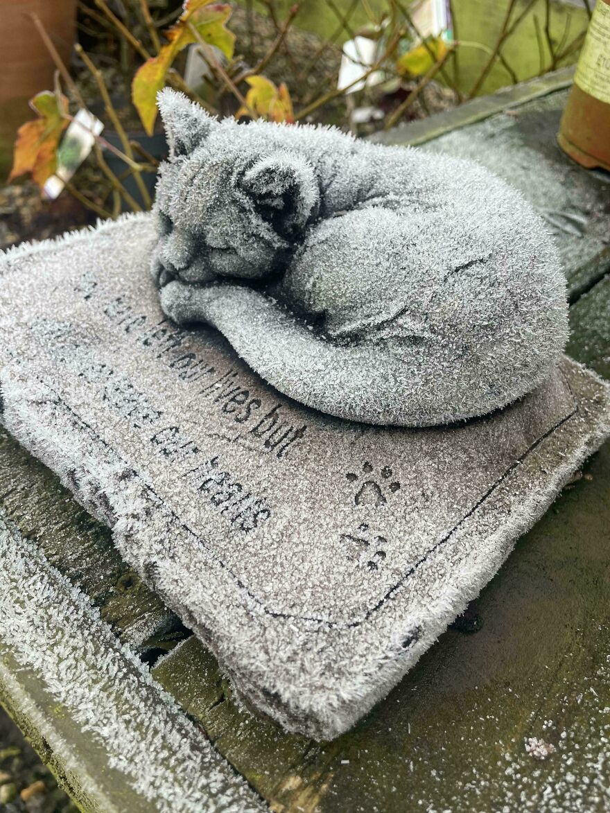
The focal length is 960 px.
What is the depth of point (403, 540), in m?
0.34
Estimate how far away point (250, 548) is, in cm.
33.3
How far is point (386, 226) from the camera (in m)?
0.36
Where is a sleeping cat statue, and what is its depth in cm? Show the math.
Pixel: (357, 268)
Opposite edges: (159, 187), (559, 353)
Size in pixels = √((559 − 159)² + (353 − 187)²) = 433 px
True size ≈ 16.5 cm
Depth = focal length × true size ÷ size in pixels = 960 × 16.5 ÷ 433 = 36.6 cm
